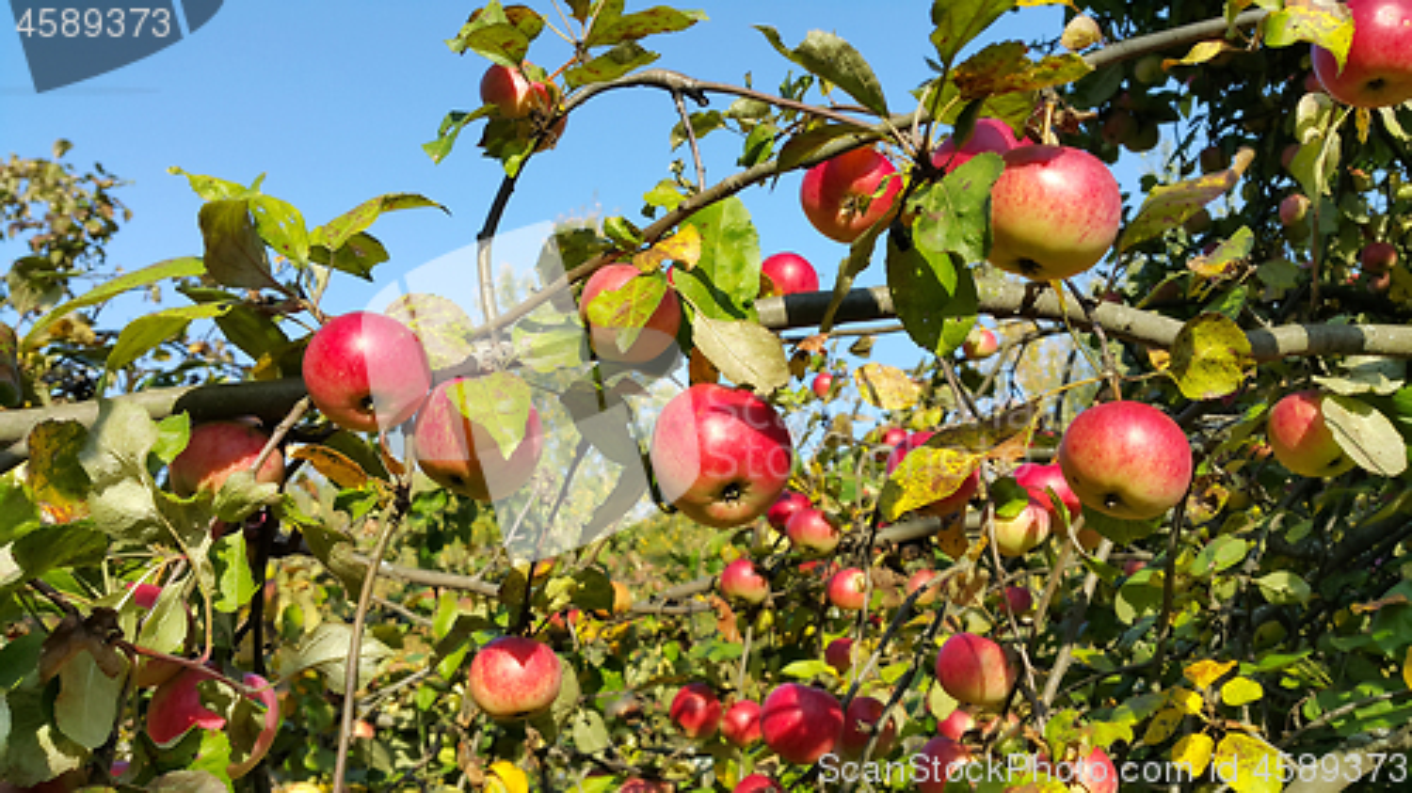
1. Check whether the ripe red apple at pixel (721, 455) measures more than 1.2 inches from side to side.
Yes
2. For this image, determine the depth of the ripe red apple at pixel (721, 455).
Around 18.9 inches
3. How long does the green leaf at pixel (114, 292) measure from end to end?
Around 3.1 inches
